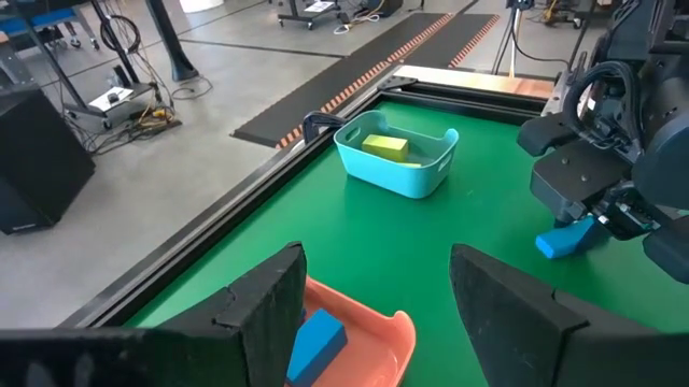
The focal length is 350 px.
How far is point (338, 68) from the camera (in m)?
3.095
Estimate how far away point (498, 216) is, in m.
0.410
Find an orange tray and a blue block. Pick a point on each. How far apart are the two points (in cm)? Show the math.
Orange tray: pixel (369, 364), depth ≈ 29.6 cm
Blue block: pixel (558, 242), depth ≈ 34.9 cm
Difference in the image plane ≈ 21.7 cm
Depth difference = 34.9 - 29.6 = 5.3 cm
Straight-line distance = √(difference in the image plane² + depth difference²) = √(21.7² + 5.3²) = 22.3 cm
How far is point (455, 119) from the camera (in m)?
0.585
